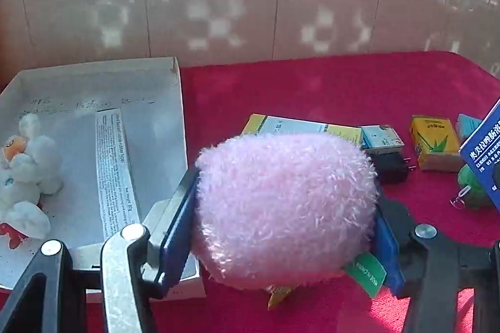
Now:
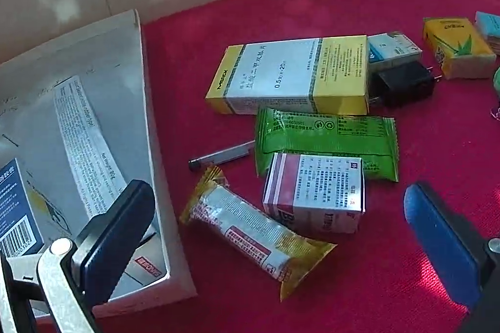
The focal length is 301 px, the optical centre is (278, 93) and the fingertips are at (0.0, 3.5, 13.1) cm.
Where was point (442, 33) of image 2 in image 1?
[424, 131]
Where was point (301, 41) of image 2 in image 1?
[311, 123]
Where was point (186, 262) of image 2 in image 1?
[200, 271]
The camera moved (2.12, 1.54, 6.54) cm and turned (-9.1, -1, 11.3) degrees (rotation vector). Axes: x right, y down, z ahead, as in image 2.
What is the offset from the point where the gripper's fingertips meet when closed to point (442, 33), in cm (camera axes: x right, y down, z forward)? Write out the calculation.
Same point in image 1: (424, 131)
Lens distortion: too large to triangulate
Depth ~ 24.8 cm
Right of the camera ~ 15.4 cm
Down from the camera ~ -5.6 cm
Offset = (right, down, depth) - fingertips = (15.4, -5.6, 24.8) - (0.0, 3.5, 13.1) = (15.4, -9.1, 11.7) cm
Would closing now pinch that exact spot? no
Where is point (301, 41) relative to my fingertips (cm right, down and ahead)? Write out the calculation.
Same point in image 1: (311, 123)
Lens distortion: small
With the camera's turn undone = (311, 123) rotated by (9.1, 1, -11.3) degrees = (317, 68)
Parallax in y = 68 - 41 = 27 px
Pixels from centre = 68 - 93 = -25 px
Depth = (focal length * move down - pixels from centre * move ahead) / parallax = (301 * 1.54 - (-25) * 6.54) / 27 = (463.54 - (-163.5)) / 27 = 627.04 / 27 = 23.2 cm
Right of the camera = (x - centre x) * depth / focal length = (301 - 278) * 23.2 / 301 = 1.8 cm
Down from the camera = (y - centre y) * depth / focal length = (41 - 93) * 23.2 / 301 = -4.0 cm
Offset = (right, down, depth) - fingertips = (1.8, -4.0, 23.2) - (0.0, 3.5, 13.1) = (1.8, -7.5, 10.1) cm
Would closing now pinch that exact spot? no
